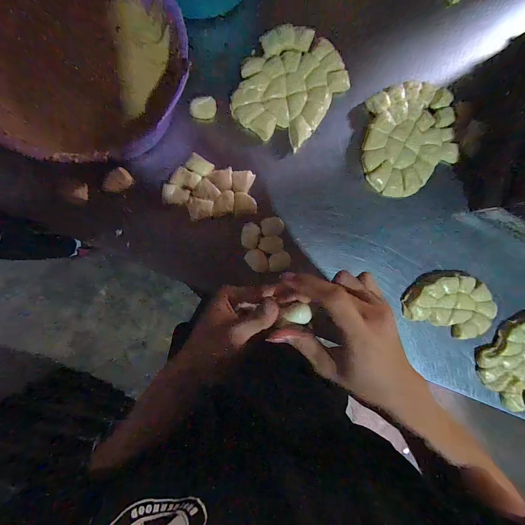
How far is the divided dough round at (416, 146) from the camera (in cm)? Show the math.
Opposite edges: (409, 81), (409, 196)
Actual span ≈ 21.1 cm
Span in pixels = 196 − 81 = 115 px
Focal length ≈ 260 px
Distance = focal length × actual span ÷ span in pixels = 260 × 21.1 ÷ 115 = 47.7 cm
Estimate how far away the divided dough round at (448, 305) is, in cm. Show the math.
Opposite edges: (401, 307), (497, 307)
Actual span ≈ 18.5 cm
Span in pixels = 497 − 401 = 96 px
Distance = focal length × actual span ÷ span in pixels = 260 × 18.5 ÷ 96 = 50.1 cm
